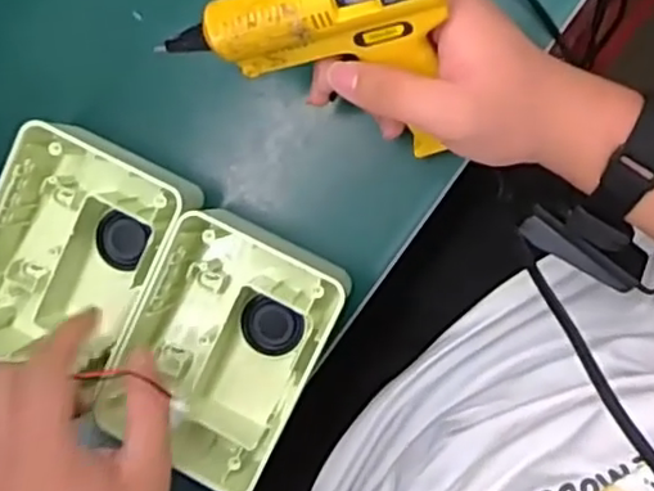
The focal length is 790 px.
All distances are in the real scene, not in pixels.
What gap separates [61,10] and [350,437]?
0.349 m

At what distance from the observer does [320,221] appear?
1.611 feet

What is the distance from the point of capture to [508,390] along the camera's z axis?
1.602 feet

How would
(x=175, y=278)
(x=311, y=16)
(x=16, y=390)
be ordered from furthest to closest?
1. (x=175, y=278)
2. (x=16, y=390)
3. (x=311, y=16)

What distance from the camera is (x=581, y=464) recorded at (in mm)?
427

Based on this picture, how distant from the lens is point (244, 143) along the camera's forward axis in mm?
496

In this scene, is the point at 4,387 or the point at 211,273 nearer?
the point at 4,387

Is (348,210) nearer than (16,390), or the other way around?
(16,390)

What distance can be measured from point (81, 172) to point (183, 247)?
9.2 centimetres

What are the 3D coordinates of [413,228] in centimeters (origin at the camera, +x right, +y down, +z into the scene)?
(5.2, -1.0, 47.2)

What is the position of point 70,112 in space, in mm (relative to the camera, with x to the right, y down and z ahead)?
(-161, -84, 500)

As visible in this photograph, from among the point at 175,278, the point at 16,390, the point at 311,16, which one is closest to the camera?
the point at 311,16

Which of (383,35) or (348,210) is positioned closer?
(383,35)

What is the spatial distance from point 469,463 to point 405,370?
4.48 inches

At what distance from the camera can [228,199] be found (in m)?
0.496

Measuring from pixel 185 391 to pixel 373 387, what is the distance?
0.146m

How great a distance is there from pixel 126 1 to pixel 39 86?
7.7 centimetres

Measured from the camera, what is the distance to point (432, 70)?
1.276 feet

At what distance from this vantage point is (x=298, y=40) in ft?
1.224

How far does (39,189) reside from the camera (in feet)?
1.616

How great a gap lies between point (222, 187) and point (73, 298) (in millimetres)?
117

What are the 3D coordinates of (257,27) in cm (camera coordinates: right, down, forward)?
(-3.3, -10.3, 37.2)

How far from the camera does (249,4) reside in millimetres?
368
